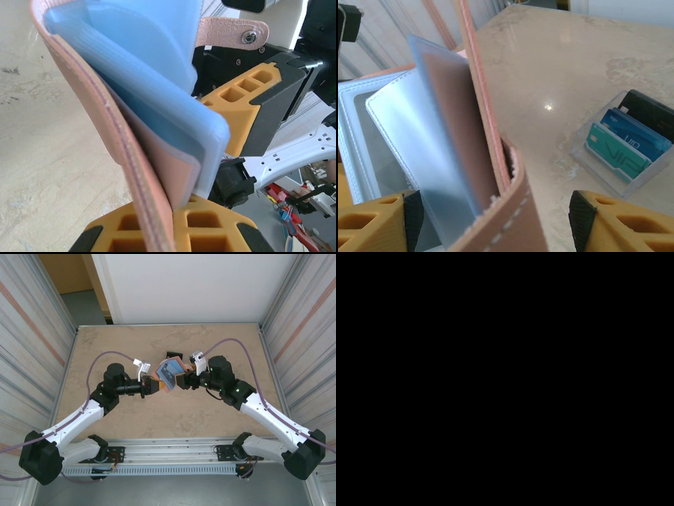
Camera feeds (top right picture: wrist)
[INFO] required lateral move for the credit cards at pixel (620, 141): right
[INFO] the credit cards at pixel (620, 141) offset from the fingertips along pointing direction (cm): 18.9
